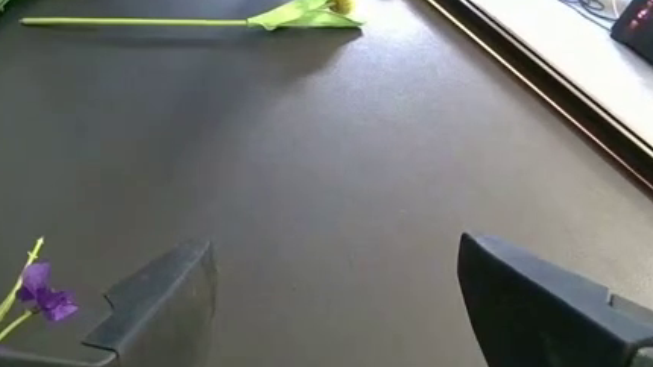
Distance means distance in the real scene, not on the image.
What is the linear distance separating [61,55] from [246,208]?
7.45 inches

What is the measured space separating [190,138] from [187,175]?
0.106 feet

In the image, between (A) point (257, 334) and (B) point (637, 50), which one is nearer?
(A) point (257, 334)

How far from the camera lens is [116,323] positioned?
6.5 cm

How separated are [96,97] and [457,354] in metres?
0.285

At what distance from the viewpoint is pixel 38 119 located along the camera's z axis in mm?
310

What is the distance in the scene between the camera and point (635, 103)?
2.362 metres

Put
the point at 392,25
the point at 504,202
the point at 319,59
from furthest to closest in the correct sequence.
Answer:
1. the point at 392,25
2. the point at 319,59
3. the point at 504,202

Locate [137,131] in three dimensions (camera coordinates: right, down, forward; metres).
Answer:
(-0.127, -0.035, 0.325)

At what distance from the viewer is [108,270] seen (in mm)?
257

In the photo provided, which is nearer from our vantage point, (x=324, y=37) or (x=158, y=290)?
(x=158, y=290)

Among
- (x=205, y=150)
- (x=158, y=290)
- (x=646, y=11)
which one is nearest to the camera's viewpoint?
(x=158, y=290)

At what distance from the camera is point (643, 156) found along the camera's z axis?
1.418ft

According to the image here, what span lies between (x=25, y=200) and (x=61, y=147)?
4.4cm

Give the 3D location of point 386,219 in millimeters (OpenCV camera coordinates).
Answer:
(39, 23, 331)

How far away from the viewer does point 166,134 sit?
12.96 inches

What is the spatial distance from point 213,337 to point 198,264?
0.179 metres

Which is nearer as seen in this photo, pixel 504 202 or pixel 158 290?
pixel 158 290

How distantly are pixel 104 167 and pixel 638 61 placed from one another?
305.6 centimetres

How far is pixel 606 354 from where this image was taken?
0.217ft

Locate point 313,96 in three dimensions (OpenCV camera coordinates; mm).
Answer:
(-11, -70, 394)

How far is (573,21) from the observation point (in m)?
2.811

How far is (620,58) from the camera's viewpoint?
265.8cm
